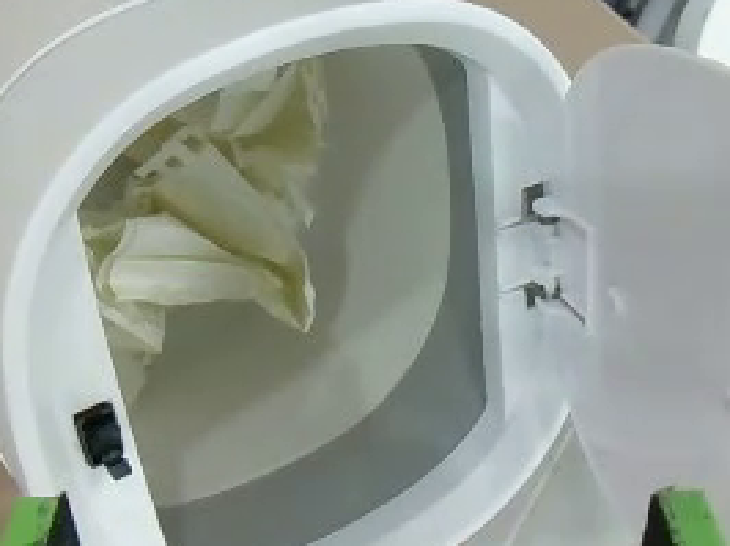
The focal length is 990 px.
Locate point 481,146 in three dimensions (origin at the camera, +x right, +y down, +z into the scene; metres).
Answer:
(0.025, -0.027, 0.212)

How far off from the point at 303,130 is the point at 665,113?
118mm

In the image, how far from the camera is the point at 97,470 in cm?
17.6

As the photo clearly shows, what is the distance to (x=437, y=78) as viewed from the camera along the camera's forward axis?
0.787 ft

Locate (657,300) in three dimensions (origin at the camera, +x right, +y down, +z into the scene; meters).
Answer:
(0.055, 0.005, 0.184)

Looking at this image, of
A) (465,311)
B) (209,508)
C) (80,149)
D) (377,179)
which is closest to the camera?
(80,149)

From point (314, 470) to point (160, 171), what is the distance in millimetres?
85

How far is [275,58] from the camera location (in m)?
0.163

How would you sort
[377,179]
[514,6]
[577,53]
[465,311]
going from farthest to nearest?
[577,53] > [514,6] > [377,179] > [465,311]

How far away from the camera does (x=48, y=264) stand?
0.156 m

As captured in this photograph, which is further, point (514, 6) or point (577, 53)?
point (577, 53)

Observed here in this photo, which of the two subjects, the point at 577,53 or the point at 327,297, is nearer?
the point at 327,297

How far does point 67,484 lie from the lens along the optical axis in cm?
17.1

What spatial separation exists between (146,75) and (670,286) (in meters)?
0.100

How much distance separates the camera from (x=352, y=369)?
11.13 inches

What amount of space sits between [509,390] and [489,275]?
0.098 feet

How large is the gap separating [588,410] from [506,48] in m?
0.084

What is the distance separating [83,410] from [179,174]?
0.303 feet

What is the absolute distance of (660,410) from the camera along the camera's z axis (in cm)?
19.0

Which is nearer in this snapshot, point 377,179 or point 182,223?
point 182,223

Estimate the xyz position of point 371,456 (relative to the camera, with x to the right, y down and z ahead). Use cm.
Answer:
(0.2, 4.7, 25.2)

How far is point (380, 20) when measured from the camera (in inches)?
6.56

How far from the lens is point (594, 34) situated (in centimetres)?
38.7
